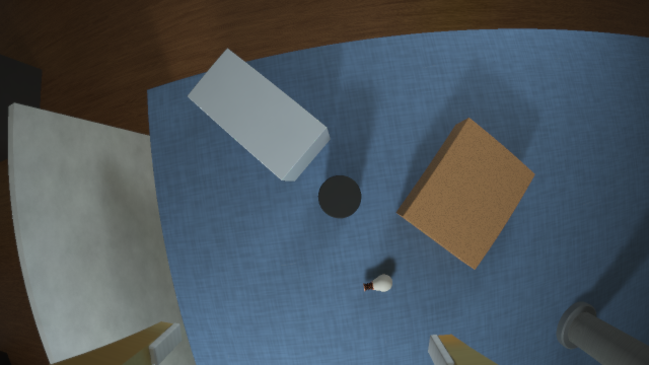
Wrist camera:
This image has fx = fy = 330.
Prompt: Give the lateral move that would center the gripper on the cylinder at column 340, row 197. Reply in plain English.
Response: 1.6 centimetres to the right, approximately.

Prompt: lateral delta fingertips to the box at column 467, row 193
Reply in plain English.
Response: 18.5 centimetres to the right.

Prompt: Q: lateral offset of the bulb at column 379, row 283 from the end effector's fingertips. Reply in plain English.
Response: Close to 7.4 centimetres to the right.

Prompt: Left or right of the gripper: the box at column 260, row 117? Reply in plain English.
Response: Left, no doubt.

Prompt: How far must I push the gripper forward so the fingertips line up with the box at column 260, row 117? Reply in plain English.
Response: The box at column 260, row 117 is 27.8 centimetres ahead.

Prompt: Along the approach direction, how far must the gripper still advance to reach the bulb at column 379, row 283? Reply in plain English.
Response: Around 34.6 centimetres forward.

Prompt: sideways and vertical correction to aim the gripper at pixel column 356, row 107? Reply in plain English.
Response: Move 4.1 centimetres to the right and 15.3 centimetres up to align with pixel column 356, row 107.

